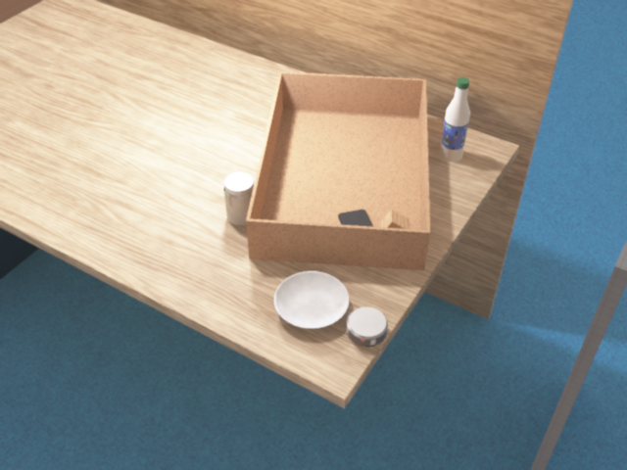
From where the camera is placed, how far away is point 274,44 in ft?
8.04

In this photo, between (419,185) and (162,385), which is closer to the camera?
(419,185)

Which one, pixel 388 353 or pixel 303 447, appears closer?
pixel 303 447

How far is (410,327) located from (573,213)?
37.00 inches

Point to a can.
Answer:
(366, 327)

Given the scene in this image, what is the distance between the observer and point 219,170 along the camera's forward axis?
6.402 feet

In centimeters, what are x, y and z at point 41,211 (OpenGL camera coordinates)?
(-66.4, 5.6, -183.7)

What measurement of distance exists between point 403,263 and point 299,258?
0.23 m

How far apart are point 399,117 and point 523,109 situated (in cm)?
34.6

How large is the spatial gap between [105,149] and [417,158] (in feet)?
2.73

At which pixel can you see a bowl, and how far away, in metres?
[311, 300], 1.633 metres

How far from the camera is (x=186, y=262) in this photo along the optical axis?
5.632 feet

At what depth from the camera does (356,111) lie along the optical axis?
2129 millimetres

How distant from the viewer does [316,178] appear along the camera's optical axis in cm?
192.5

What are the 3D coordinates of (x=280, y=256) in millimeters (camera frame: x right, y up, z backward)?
(-75, -48, -1710)

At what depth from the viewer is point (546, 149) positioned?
3.41 m

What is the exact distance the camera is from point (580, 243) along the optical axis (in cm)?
298.2

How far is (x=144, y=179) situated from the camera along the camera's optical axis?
192.5 centimetres

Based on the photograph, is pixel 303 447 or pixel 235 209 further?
pixel 303 447
